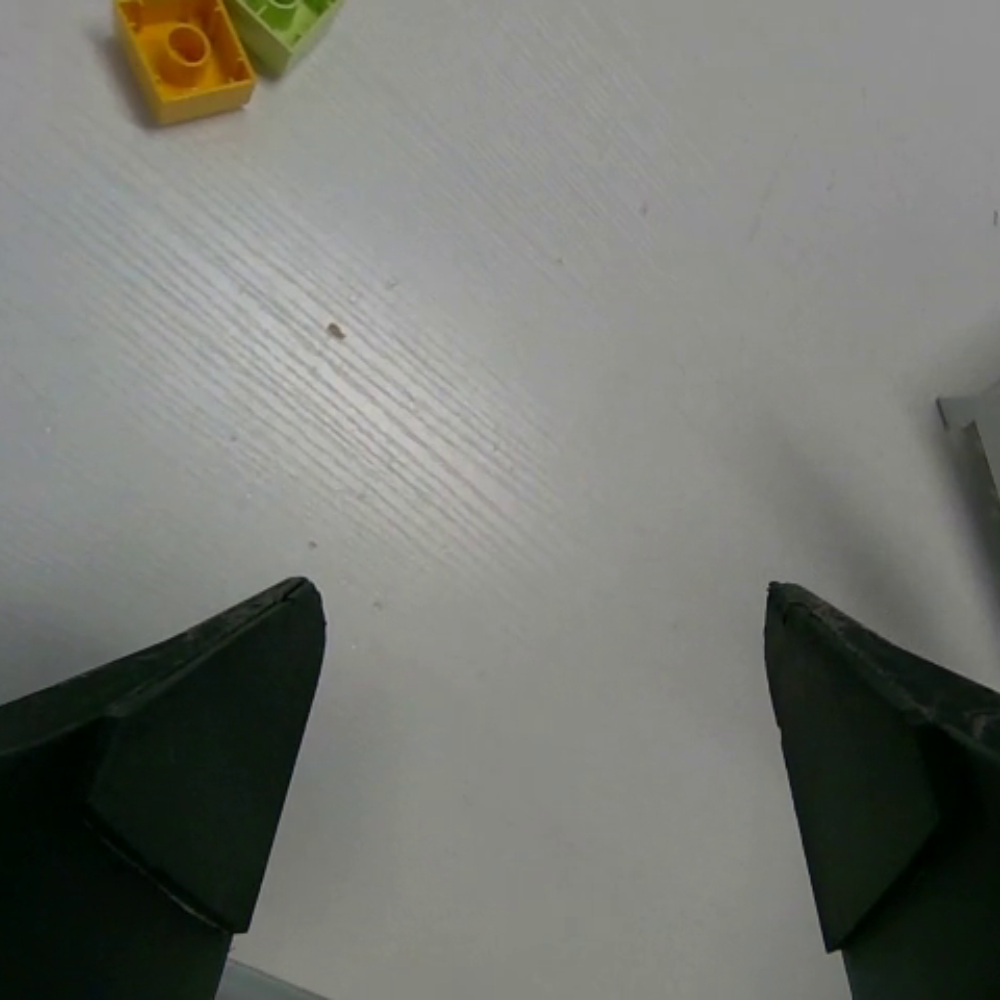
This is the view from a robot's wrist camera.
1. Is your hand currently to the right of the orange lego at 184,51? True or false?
True.
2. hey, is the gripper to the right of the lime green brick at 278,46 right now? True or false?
True.
